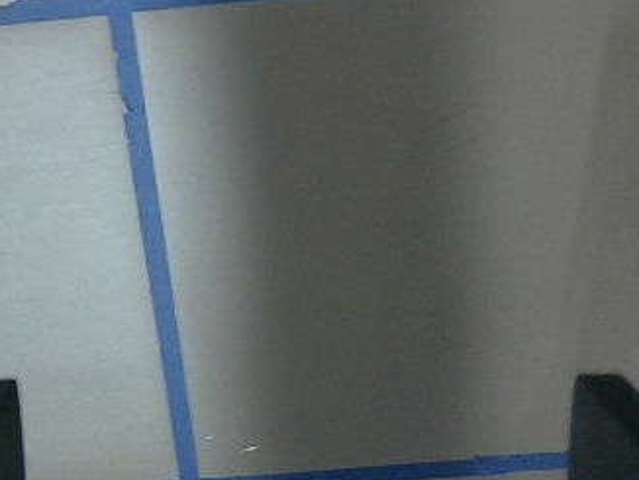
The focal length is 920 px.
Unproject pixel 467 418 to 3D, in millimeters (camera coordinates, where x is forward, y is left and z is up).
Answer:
(447, -69, -83)

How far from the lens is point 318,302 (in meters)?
0.417

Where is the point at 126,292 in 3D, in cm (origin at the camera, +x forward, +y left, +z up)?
(40.8, 8.6, -2.4)

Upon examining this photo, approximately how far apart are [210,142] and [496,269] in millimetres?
139

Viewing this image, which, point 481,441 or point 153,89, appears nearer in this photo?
point 153,89

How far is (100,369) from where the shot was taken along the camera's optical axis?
0.423 metres

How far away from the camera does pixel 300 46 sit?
0.368m

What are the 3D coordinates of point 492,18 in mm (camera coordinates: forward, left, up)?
(370, -69, 89)

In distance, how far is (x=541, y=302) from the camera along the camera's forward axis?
16.71 inches

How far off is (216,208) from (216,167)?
0.019m

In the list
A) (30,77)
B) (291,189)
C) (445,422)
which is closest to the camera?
(30,77)

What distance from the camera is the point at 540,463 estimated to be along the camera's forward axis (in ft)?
1.511

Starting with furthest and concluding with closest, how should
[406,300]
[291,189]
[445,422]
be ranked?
[445,422] > [406,300] > [291,189]

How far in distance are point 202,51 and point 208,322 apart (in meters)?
0.125

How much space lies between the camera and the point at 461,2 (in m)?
0.366

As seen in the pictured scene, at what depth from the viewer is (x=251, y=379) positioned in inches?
16.96

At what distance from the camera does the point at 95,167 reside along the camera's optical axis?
383 mm

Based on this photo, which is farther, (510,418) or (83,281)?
(510,418)

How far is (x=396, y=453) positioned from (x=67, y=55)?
242mm

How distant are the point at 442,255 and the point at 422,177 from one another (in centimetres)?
3.8

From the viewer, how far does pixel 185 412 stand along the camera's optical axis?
17.17 inches

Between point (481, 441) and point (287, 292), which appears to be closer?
point (287, 292)

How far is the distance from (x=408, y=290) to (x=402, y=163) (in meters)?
0.061
